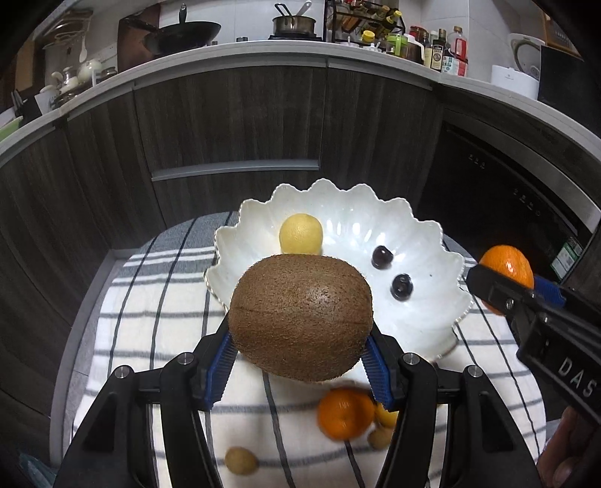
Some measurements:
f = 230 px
Query: Looking at this photo, what's the depth of the spot at pixel [272, 96]? Round it. Reply in plain English.
Result: 0.54 m from the camera.
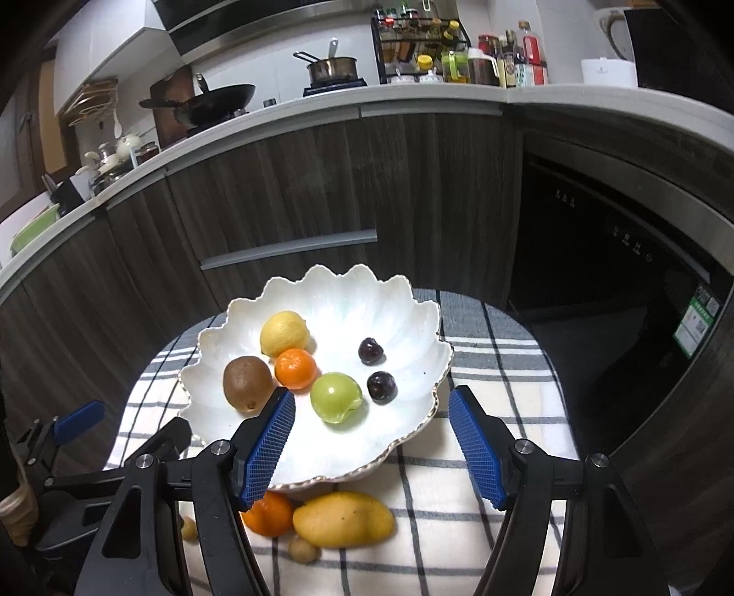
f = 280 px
Query: Looking at this photo, what's the depth of the spot at pixel [364, 96]? Round it. Reply in plain English.
Result: 0.50 m from the camera.
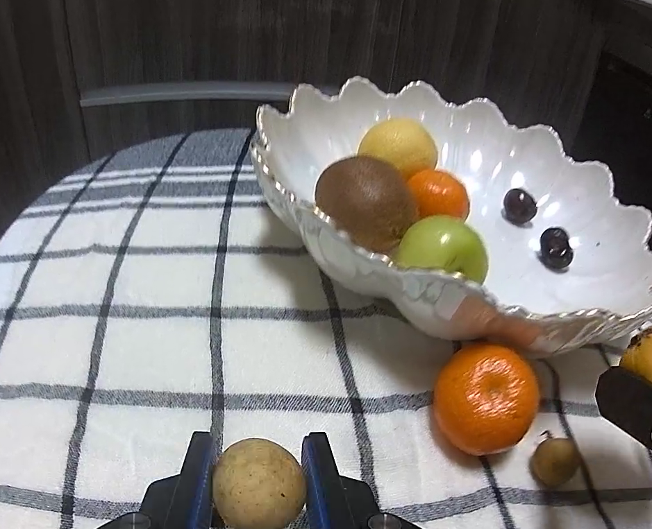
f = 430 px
Query: Looking at this photo, what's the depth of the spot at pixel [213, 376]? Round it. Reply in plain English.
Result: 0.18 m from the camera.
